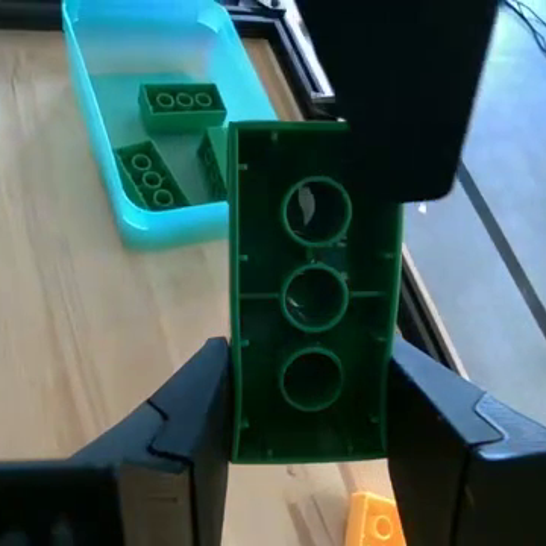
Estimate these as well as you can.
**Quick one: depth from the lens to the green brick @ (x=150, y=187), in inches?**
13.7

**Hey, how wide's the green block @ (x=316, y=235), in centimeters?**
3.1

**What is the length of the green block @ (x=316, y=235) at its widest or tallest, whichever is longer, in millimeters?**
63

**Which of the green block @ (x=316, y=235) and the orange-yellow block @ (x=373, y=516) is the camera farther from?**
orange-yellow block

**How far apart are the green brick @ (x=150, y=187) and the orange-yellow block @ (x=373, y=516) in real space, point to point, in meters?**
0.261

